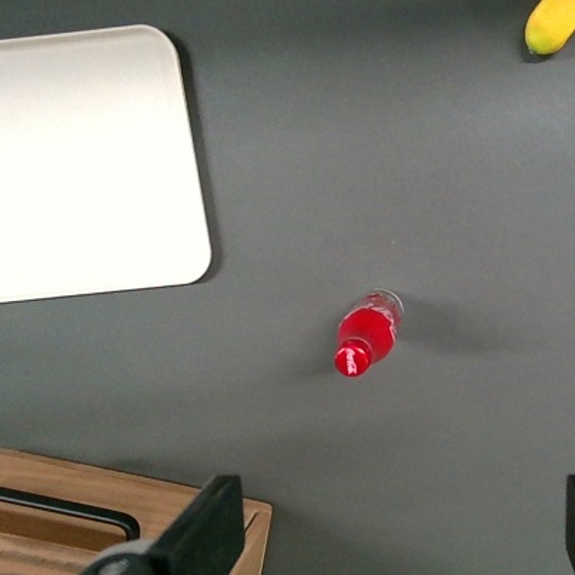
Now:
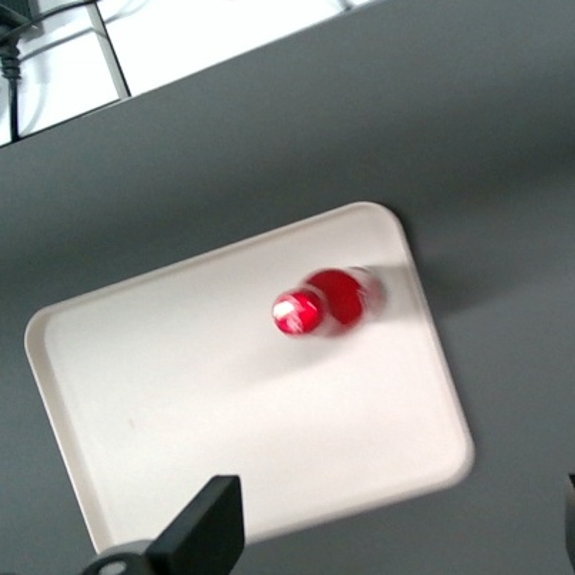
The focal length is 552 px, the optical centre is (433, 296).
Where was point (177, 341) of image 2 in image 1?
out of view
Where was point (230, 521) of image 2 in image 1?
on the gripper
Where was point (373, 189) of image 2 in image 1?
[160, 22]
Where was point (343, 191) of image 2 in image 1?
[133, 18]
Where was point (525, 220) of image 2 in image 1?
[287, 79]
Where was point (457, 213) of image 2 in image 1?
[230, 60]
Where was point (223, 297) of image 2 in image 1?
[13, 90]
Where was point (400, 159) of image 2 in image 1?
[188, 0]
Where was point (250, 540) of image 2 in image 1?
[16, 307]
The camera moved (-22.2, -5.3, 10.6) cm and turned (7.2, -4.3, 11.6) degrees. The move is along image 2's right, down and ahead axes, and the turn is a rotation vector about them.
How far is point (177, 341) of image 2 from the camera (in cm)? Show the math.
Same point in image 1: out of view, so can't triangulate
Estimated depth ≈ 50.6 cm
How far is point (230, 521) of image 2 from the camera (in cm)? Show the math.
Same point in image 1: it moves with the camera, so can't triangulate
Estimated depth ≈ 13.5 cm
